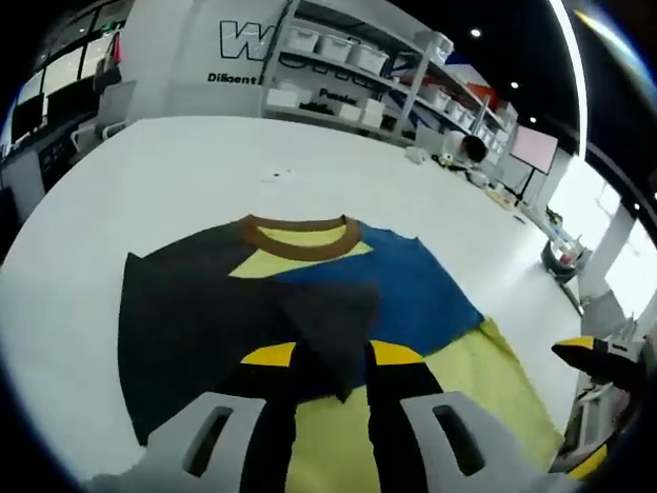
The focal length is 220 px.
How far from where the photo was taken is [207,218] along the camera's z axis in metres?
0.224

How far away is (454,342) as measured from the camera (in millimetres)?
178

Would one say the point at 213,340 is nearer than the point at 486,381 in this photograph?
Yes

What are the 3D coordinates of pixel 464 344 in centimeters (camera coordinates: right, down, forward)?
(13.7, 10.0, 17.8)

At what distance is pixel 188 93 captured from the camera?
0.623 metres

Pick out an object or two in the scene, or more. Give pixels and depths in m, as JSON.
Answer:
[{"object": "brown collar", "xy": [299, 235], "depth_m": 0.237}, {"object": "white tabletop", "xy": [148, 172], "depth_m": 0.264}, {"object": "garment", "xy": [306, 298], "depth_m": 0.175}]

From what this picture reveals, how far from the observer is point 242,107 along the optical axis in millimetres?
795

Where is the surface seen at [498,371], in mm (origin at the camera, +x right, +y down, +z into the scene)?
(179, 133, 156)

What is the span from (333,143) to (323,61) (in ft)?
5.058

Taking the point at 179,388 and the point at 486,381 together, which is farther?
the point at 486,381

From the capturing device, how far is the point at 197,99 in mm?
661

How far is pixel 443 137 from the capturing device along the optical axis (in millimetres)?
1779

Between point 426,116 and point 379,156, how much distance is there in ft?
10.348

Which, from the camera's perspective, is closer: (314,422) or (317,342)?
(314,422)

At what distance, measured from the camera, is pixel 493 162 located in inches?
136.08

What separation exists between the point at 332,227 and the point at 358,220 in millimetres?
46

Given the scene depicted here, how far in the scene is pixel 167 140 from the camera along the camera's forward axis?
15.15 inches

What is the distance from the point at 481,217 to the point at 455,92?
11.031 feet
